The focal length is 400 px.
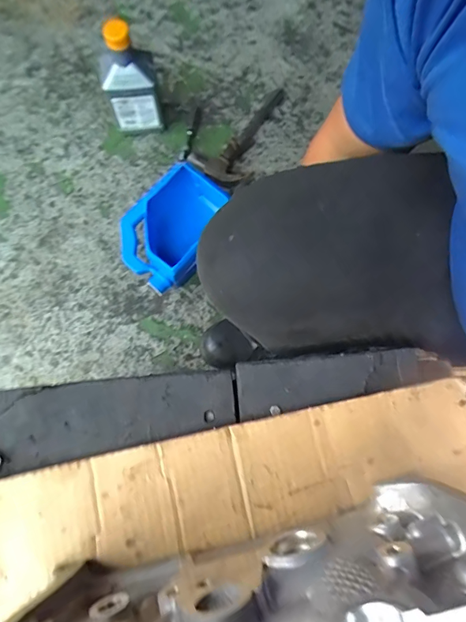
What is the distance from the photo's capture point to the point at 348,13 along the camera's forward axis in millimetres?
898

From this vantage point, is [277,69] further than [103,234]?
Yes

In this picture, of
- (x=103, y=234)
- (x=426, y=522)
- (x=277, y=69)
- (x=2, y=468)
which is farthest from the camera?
(x=277, y=69)

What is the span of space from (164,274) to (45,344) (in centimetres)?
25.5

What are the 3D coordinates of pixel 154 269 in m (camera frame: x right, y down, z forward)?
(-0.140, -0.074, 0.716)

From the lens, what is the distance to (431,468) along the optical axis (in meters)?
0.30

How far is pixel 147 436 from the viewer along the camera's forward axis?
0.31 m

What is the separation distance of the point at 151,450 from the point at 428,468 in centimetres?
20.7

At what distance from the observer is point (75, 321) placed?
0.75 metres

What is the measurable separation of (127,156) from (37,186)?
184 mm

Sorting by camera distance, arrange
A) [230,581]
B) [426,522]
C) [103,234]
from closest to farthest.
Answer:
[230,581] < [426,522] < [103,234]

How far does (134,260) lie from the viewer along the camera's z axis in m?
0.73

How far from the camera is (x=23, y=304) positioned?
0.75m

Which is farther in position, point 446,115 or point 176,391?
point 176,391

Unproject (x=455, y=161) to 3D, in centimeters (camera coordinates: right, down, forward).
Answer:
(14.5, -9.7, 26.2)

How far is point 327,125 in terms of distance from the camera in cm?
45.2

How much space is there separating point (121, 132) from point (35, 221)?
24.8cm

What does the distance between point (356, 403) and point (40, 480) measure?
0.790ft

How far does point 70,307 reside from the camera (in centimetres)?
75.1

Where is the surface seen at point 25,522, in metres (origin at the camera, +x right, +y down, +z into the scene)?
(-0.148, 0.151, 0.287)

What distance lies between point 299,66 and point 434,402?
821mm

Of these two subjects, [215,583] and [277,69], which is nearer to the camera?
[215,583]

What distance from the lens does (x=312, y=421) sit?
1.014ft
